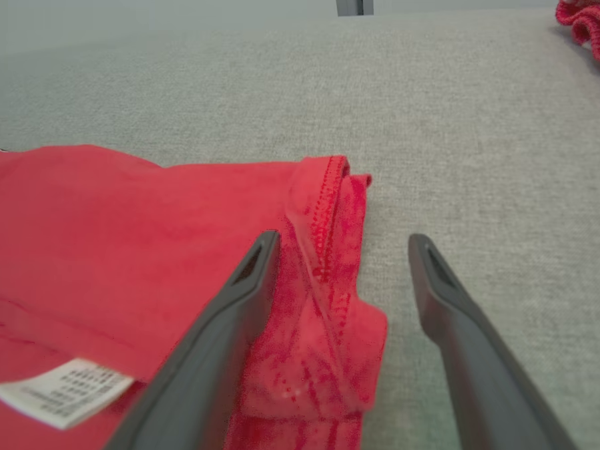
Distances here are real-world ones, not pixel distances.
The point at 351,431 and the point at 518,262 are 8.2 cm apart.
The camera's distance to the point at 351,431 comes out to 9.1 cm.
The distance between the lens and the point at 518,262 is 11.1 cm.
